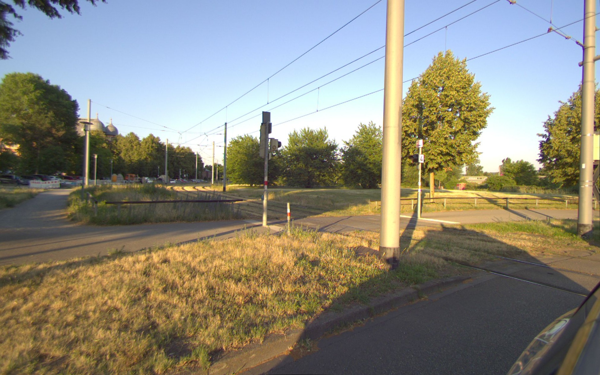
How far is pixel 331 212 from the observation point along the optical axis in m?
16.3

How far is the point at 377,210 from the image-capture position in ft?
54.4

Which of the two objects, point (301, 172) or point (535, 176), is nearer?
point (301, 172)

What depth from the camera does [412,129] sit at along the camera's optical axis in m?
19.3

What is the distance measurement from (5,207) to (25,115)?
3090 inches

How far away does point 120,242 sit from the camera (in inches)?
283

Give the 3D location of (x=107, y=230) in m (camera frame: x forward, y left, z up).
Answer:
(8.48, 5.15, -1.23)

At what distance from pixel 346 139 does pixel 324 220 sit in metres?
37.0

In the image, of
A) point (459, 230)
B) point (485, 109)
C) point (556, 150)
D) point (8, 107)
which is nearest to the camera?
point (459, 230)

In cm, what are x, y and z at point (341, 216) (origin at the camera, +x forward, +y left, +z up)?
(1437, -208, -146)

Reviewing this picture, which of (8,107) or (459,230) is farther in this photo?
(8,107)

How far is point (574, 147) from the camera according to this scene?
21.8m

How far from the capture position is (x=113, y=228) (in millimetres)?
8924

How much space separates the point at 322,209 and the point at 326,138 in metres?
33.9

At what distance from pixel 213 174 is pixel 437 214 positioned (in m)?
51.9

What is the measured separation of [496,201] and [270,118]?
20062mm

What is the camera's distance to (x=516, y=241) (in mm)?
8432

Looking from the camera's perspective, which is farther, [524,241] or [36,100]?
[36,100]

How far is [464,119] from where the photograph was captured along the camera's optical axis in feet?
66.3

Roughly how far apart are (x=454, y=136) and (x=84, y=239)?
21.7 m

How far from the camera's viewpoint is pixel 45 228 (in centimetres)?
851

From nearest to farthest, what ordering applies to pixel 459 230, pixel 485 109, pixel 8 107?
pixel 459 230 < pixel 485 109 < pixel 8 107

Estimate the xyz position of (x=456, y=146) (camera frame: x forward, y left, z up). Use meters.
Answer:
(19.34, -9.98, 2.24)
